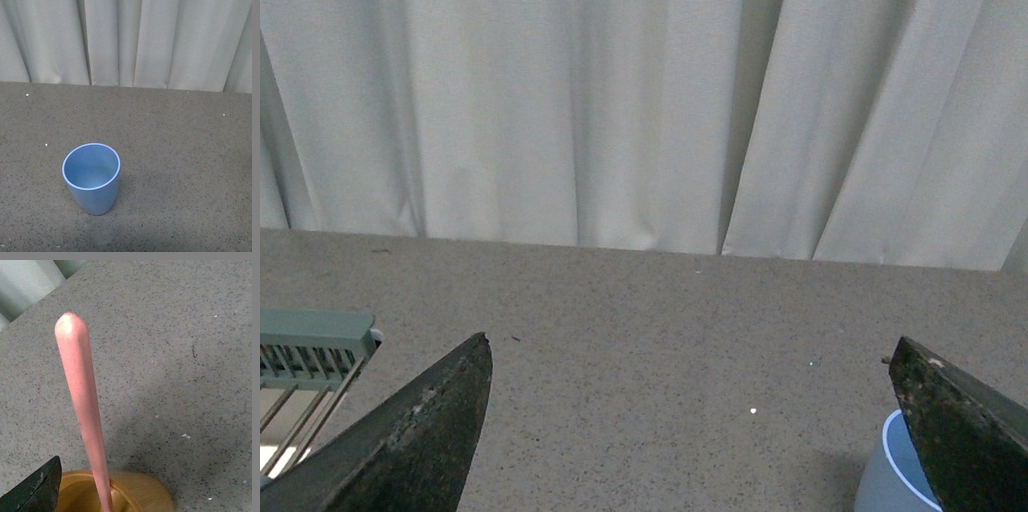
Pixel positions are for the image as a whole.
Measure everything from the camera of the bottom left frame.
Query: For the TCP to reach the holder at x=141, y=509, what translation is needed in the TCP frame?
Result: To bring the fingertips to the holder at x=141, y=509, the gripper must move 5 millimeters left, 38 millimeters down and 6 millimeters forward.
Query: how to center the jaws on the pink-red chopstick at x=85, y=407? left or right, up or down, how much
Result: To line the gripper up with the pink-red chopstick at x=85, y=407, it should move 23 millimeters left and 33 millimeters up.
